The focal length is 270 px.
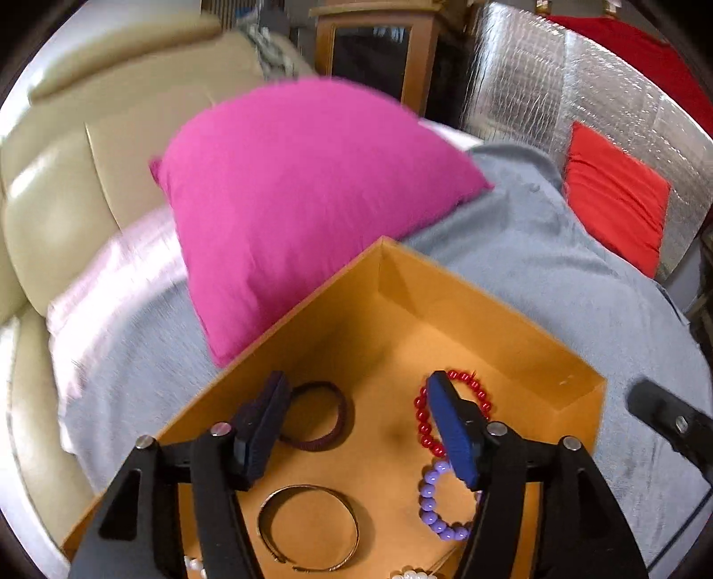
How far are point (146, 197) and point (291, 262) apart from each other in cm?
33.9

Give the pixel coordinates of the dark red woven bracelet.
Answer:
[319,417]

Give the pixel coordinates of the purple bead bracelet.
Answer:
[439, 501]

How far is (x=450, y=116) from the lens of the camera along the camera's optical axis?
0.743 meters

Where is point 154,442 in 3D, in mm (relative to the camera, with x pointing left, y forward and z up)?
(63, 60, -42)

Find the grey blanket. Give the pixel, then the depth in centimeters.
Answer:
(557, 276), 29.6 centimeters

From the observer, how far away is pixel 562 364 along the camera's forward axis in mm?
140

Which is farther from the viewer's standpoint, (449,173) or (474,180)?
(474,180)

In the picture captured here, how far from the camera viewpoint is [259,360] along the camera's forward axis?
0.147m

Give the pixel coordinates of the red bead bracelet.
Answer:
(423, 416)

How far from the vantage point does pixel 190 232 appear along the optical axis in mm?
189

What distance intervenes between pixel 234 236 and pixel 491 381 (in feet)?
0.717

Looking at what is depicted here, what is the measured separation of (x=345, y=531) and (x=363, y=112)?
0.387 m

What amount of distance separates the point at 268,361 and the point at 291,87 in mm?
362

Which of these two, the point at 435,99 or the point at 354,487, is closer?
the point at 354,487

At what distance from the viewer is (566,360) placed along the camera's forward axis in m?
0.136

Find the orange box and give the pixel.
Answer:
(481,321)

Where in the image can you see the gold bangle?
(310, 528)

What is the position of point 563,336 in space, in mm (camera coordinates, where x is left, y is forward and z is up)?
(-220, 229, -33)

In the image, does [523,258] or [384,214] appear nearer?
[384,214]

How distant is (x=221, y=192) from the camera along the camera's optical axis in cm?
19.1

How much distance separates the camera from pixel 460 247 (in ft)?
1.002

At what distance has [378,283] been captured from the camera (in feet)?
0.728
